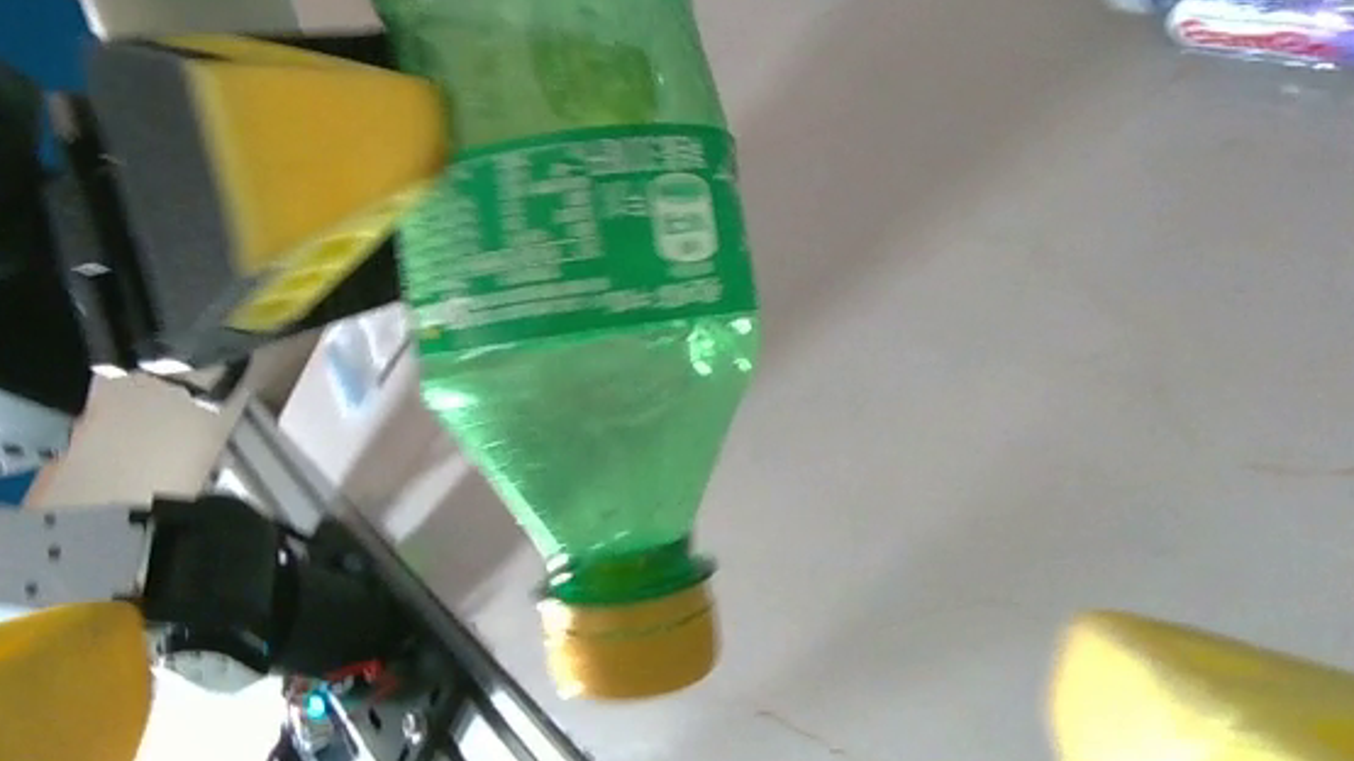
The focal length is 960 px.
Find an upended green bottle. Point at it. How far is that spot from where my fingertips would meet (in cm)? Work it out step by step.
Where the fingertips would meet: at (604, 652), depth ≈ 9.4 cm
Upended green bottle: at (581, 298), depth ≈ 14.9 cm
Ahead = object depth − fingertip depth = 14.9 − 9.4 = 5.5 cm
Right of the fingertips ≈ -0.3 cm
Down from the fingertips ≈ -3.5 cm
Distance = √(ahead² + right² + down²) = √(5.5² + (-0.3)² + (-3.5)²) = 6.5 cm
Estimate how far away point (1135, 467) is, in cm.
30.7
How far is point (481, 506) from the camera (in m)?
0.538
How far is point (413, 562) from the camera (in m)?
0.563
